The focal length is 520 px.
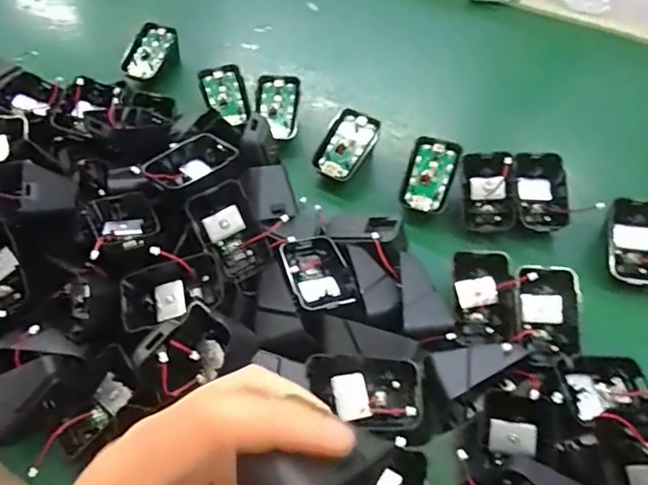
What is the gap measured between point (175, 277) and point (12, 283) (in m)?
0.113

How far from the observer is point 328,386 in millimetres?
328

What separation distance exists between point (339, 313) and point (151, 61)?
37.7cm

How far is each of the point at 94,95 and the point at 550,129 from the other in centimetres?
56.9

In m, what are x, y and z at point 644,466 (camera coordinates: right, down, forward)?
(0.179, 0.125, 0.289)

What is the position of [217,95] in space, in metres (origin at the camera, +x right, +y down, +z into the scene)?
(-0.107, -0.147, 0.516)

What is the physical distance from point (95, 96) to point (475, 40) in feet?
1.638

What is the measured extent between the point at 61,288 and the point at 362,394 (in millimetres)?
230

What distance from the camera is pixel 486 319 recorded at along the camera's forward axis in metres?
0.377

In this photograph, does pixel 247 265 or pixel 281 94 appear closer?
pixel 247 265

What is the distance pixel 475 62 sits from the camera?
2.348ft

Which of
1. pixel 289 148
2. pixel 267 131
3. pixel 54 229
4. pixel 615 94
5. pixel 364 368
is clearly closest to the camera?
pixel 364 368

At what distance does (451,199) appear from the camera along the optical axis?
17.65 inches

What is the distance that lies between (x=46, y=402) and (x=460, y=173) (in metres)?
0.361

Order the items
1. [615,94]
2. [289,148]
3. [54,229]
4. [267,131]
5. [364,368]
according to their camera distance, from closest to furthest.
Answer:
[364,368]
[54,229]
[267,131]
[289,148]
[615,94]

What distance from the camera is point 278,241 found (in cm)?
39.8

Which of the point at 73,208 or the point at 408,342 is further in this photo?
the point at 73,208

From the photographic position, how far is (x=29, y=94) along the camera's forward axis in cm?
47.5

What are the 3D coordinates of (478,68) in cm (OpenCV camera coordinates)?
(21.5, -24.2, 71.7)

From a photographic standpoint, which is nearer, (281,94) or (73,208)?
(73,208)

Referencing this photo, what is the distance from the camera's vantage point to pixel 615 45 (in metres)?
0.652

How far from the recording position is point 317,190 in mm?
488

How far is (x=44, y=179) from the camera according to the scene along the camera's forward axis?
369mm
